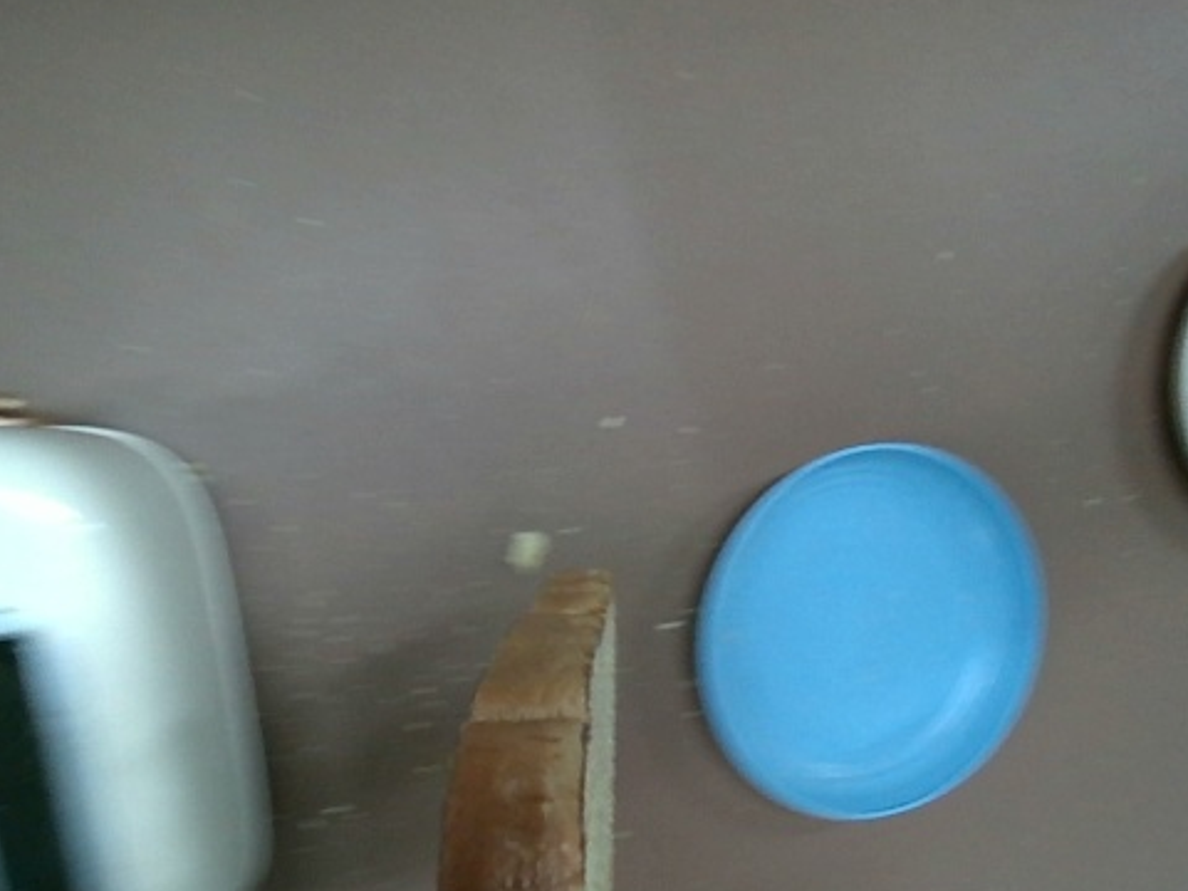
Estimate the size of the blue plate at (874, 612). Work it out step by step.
Actual size ≈ 19.7 cm
Edge pixels: (869, 446), (869, 815)
Size in pixels = 815 - 446 = 369 px
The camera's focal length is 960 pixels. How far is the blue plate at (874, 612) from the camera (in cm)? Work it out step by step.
Depth = focal length × actual size / size in pixels = 960 × 19.7 / 369 = 51.3 cm
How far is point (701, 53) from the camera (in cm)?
46.2
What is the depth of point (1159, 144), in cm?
53.3
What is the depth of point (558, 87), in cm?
44.7
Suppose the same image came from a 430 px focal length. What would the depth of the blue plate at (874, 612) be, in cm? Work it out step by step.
Depth = focal length × actual size / size in pixels = 430 × 19.7 / 369 = 23.0 cm
